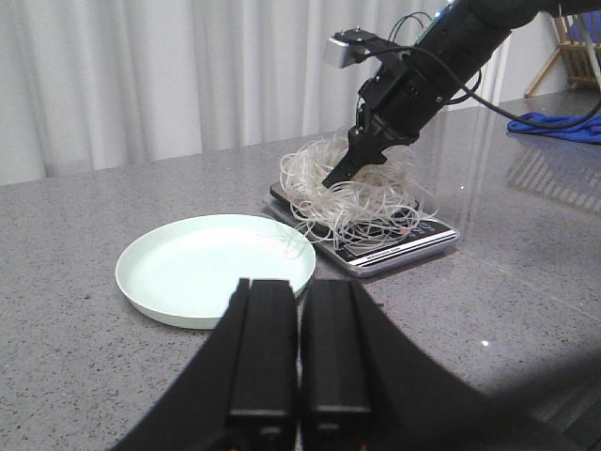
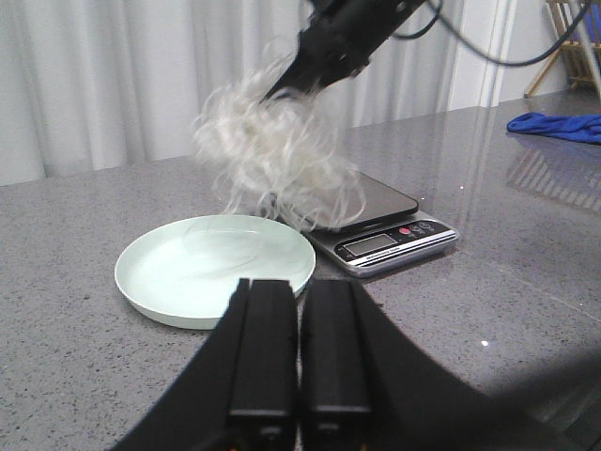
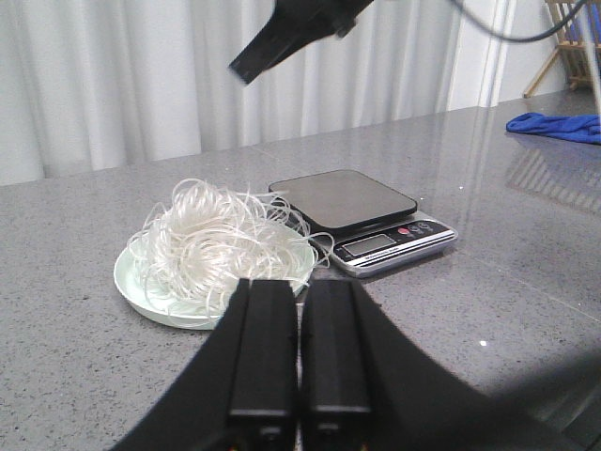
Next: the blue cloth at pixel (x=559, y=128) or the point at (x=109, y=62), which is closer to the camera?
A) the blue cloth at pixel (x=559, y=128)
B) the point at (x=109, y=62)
B

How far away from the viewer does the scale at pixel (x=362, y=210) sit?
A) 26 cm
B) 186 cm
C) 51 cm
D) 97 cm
C

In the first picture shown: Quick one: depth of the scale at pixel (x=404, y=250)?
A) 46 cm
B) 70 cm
A

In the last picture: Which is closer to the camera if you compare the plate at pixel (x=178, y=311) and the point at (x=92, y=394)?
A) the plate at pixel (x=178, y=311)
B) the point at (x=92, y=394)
B

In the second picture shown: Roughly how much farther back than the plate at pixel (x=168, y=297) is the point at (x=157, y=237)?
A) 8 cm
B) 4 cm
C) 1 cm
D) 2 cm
A

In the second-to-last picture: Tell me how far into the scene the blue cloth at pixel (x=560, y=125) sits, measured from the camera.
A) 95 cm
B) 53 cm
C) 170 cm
A

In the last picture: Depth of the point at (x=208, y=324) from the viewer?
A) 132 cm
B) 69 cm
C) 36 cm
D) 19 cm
C

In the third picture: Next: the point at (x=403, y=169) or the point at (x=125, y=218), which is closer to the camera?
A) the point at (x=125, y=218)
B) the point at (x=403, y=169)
A

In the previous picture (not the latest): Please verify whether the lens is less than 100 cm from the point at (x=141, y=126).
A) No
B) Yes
B

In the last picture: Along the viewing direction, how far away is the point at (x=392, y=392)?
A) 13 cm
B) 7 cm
B

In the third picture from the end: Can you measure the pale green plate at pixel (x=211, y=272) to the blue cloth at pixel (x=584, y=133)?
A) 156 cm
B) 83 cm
B

